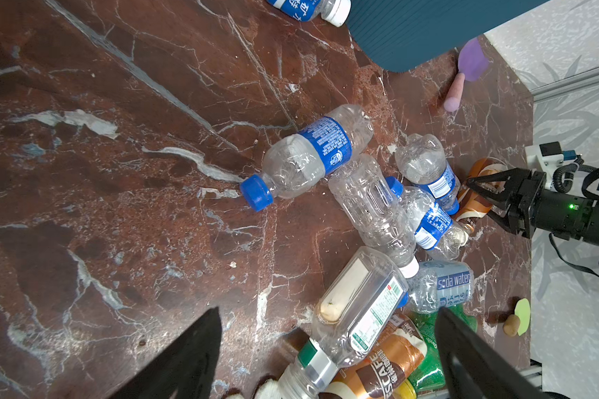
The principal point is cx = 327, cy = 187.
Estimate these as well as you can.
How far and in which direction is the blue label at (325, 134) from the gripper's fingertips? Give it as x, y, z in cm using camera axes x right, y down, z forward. (-0.1, -10.1, 14.3)
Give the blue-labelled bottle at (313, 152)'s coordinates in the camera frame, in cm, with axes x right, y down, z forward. (-1.3, -3.3, 22.7)
